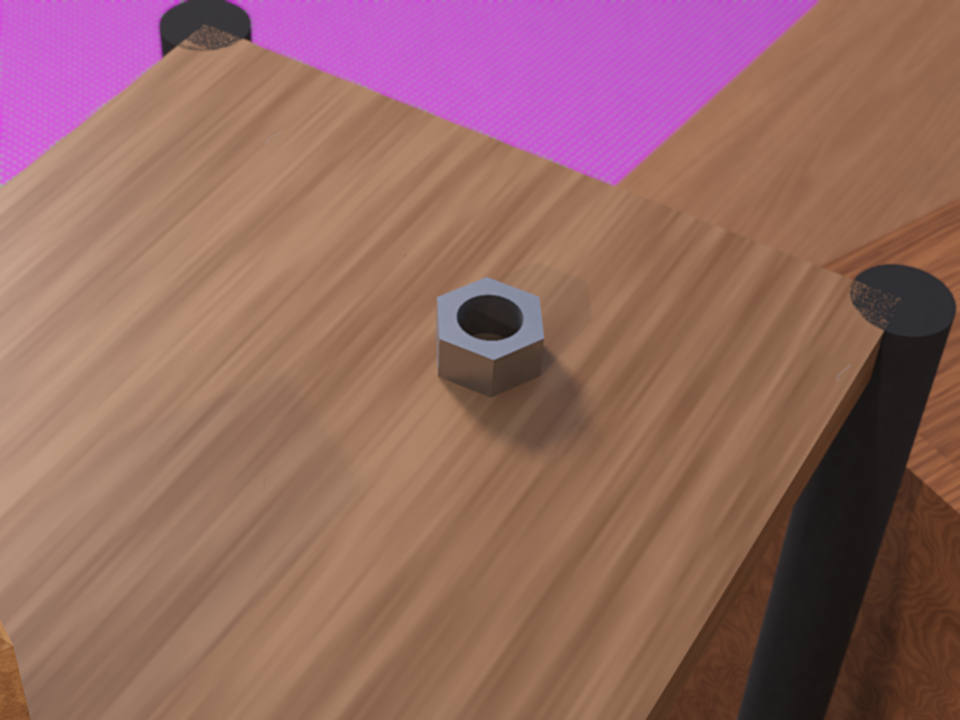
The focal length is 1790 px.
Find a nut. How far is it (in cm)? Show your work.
Location: (489, 316)
Edges: (436, 337), (543, 337)
Span in the image = 543 - 436 = 107 px
Actual span ≈ 2.0 cm
Depth = focal length × actual span / span in the image = 1790 × 2.0 / 107 = 33.5 cm
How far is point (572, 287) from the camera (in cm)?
35.3
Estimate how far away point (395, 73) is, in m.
2.44
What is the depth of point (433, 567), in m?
0.30
